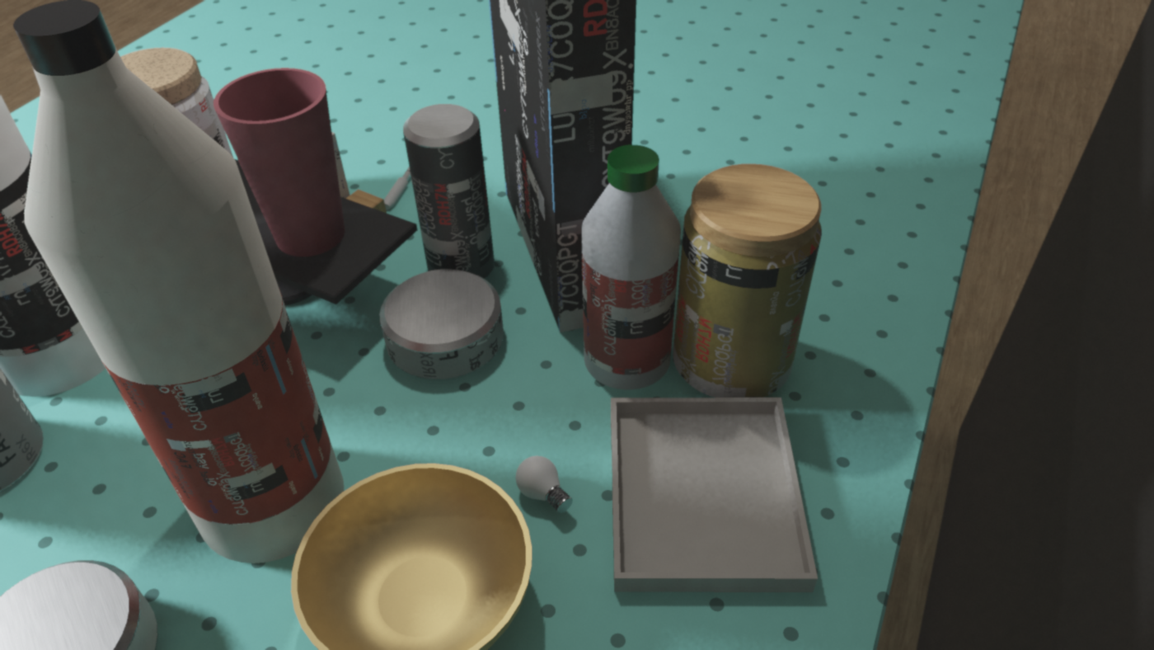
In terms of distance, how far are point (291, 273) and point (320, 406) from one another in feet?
0.304

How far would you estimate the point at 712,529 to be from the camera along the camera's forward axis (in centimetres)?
52.2

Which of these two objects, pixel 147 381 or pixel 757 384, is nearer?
pixel 147 381

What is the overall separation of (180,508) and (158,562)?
0.122ft

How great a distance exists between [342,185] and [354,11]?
413 millimetres

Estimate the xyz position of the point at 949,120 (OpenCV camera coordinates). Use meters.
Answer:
(0.357, -0.196, 0.846)

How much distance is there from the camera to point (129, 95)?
0.347 meters

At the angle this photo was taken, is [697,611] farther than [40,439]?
No

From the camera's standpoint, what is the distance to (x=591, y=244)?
0.535m

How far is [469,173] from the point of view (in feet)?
2.018

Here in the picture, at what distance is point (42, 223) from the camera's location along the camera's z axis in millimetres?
356

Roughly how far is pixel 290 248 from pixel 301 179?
6.3 cm

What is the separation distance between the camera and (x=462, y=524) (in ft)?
1.698

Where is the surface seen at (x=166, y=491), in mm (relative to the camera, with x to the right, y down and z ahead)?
(-257, 104, 552)

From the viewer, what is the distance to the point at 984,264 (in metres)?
2.129

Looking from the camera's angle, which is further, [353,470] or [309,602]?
[353,470]

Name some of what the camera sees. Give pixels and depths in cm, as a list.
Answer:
- plug [397,190]: 76.4 cm
- bowl [413,563]: 50.8 cm

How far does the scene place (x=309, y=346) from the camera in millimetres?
642
